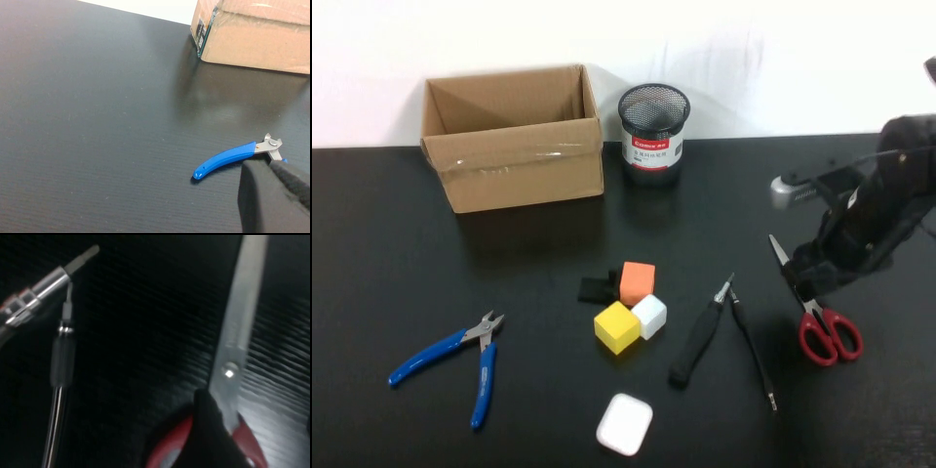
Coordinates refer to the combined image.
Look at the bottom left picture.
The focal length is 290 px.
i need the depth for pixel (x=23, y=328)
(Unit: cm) about 12.8 centimetres
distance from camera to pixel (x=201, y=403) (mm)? about 102 millimetres
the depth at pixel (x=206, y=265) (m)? about 0.123 metres
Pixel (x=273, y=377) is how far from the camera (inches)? about 5.3 inches
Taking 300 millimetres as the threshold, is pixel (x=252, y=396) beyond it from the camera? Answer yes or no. no
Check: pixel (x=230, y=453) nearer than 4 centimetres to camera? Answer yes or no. no
